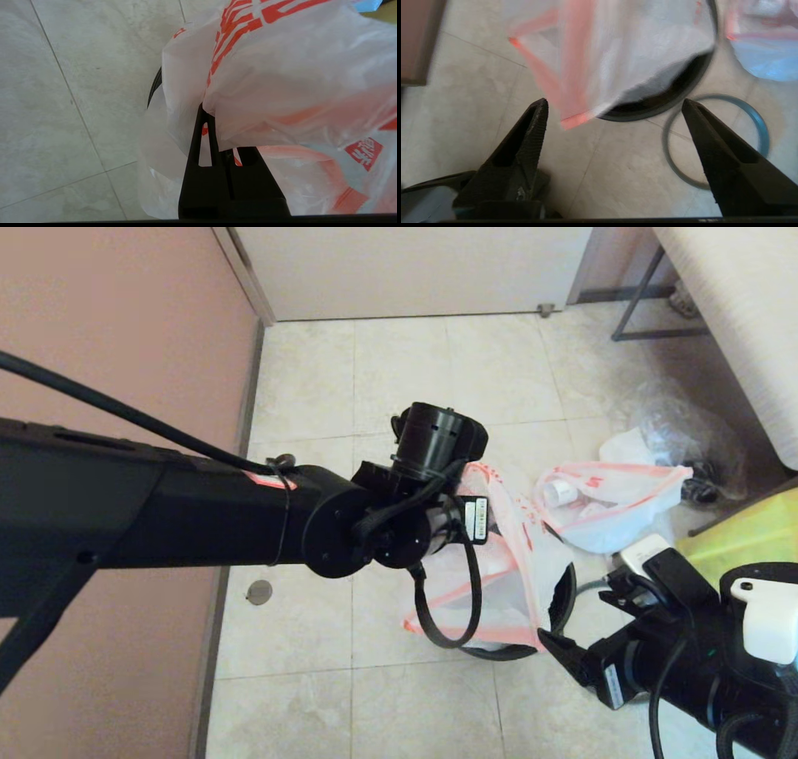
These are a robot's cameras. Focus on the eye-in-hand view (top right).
### quick check: the point at (592,174) or the point at (728,16) closer to cam? Answer in a sentence.
In the depth comparison of the point at (592,174) and the point at (728,16), the closer one is the point at (728,16).

### Nearer to camera: the point at (668,161), or the point at (771,74)? Answer in a sentence.
From the camera's viewpoint, the closer of the point at (668,161) and the point at (771,74) is the point at (771,74).

### Need depth of the point at (561,171) from the camera. In centimeters, please. Answer in a sentence.
From where the picture was taken, the point at (561,171) is about 60.7 cm away.

### Give me the range from the camera to the point at (549,142). In centimeters, please. Answer in a sentence.
From the lens, the point at (549,142) is about 60.7 cm away.

### The point at (419,37) is how far from the camera? In centimeters, please. Answer in a sentence.
The scene depth at the point at (419,37) is 61.8 cm.

### Give me the direct distance from the point at (668,161) to the point at (771,74). In centimeters, please. Answer in a sentence.
The 3D distance between the point at (668,161) and the point at (771,74) comes to 31.1 cm.

### Can you estimate how far the point at (561,171) is from the point at (419,37)? In centimeters, please. Answer in a sentence.
Measured point to point, the point at (419,37) and the point at (561,171) are 60.2 cm apart.

